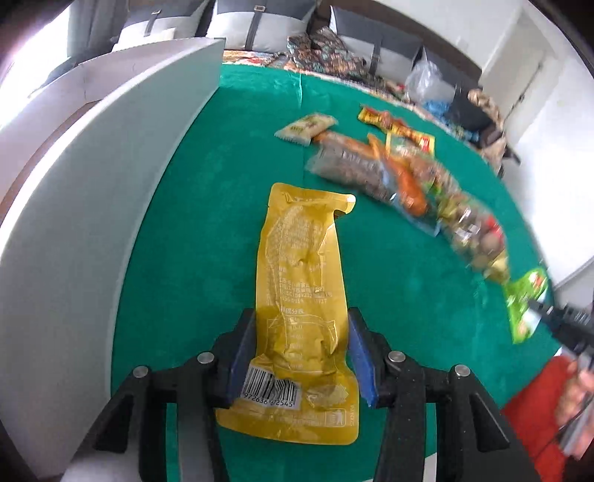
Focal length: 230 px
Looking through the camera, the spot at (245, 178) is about 20cm away.
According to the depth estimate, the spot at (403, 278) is 18cm from the camera.
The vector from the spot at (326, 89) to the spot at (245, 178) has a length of 39cm.
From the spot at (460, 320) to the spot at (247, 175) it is 25cm.
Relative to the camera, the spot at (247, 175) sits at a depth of 20cm.
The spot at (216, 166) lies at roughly 20cm from the camera.
